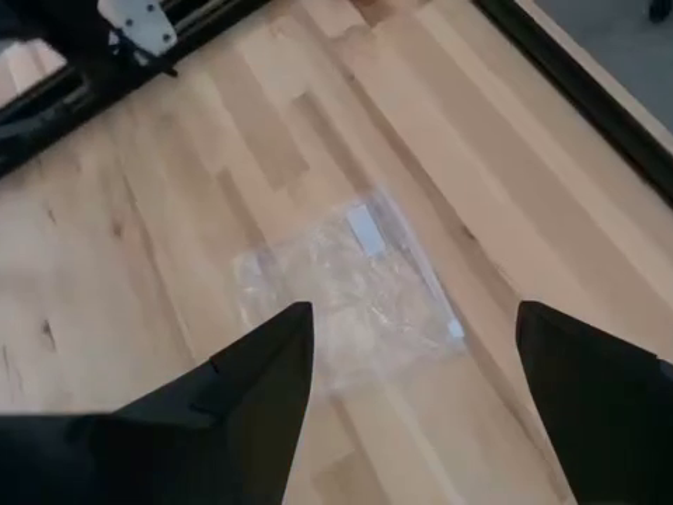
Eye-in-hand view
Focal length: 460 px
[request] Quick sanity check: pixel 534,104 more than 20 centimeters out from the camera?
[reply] Yes
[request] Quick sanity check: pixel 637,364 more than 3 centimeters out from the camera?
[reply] Yes
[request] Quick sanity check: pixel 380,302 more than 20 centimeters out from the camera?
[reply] Yes
